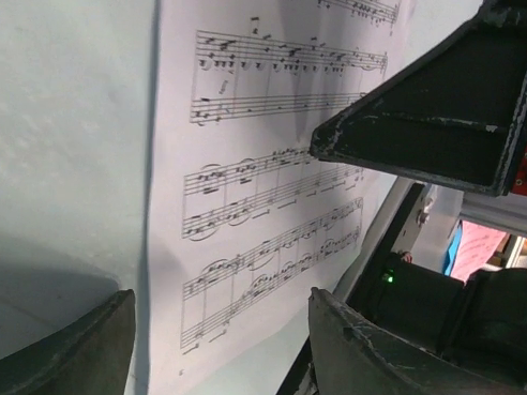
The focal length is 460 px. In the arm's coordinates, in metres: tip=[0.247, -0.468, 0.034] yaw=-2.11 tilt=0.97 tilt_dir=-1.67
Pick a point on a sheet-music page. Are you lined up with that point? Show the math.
Sheet-music page: pixel (281, 47)
Going straight down, the gripper lands at: (169, 271)
Offset right in the image ≈ 0.065 m
Offset up in the image ≈ 0.067 m
Image right, in the arm's axes = (cos(yaw), sin(yaw)) = (cos(-2.11), sin(-2.11)) = (-0.513, -0.858)
Image up, in the arm's axes = (-sin(yaw), cos(yaw)) = (0.858, -0.513)
Move = offset right × image right + offset up × image up = 0.065 × (-0.513, -0.858) + 0.067 × (0.858, -0.513) = (0.024, -0.090) m
New position = tip + move = (0.247, -0.468) + (0.024, -0.090) = (0.271, -0.558) m
Length of the move = √(0.024² + (-0.090)²) = 0.093 m
Lined up (within 0.02 m)? 0.093 ≥ 0.02, so no
